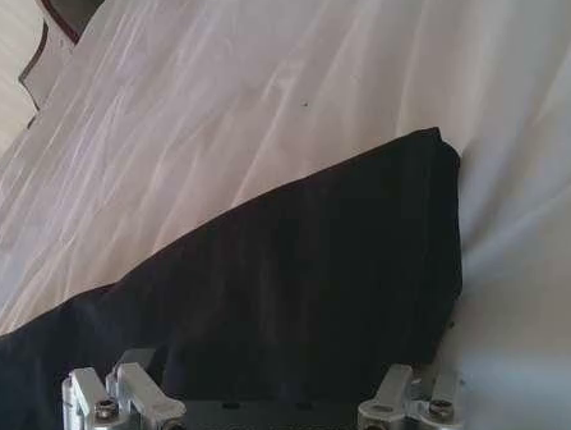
<question>What is the distance between pixel 510,378 and the black T-shirt seen at 314,264, measured point to point, in centimeters?</question>
<answer>8.3</answer>
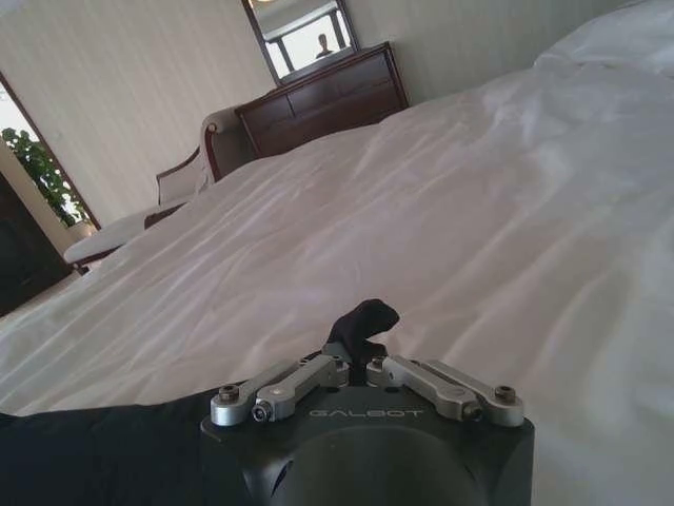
<question>What is the distance between pixel 200,247 and the shirt seen at 104,447, measured point to point, in centimeters?</question>
<answer>45.4</answer>
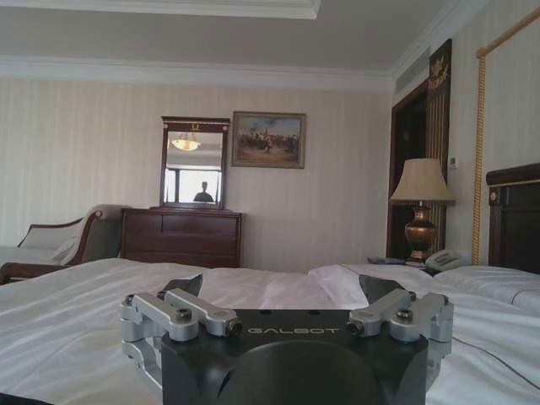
<question>What is the distance between the telephone seen at 446,259 and pixel 337,238, measured point to point, in centimeters?</question>
<answer>168.4</answer>
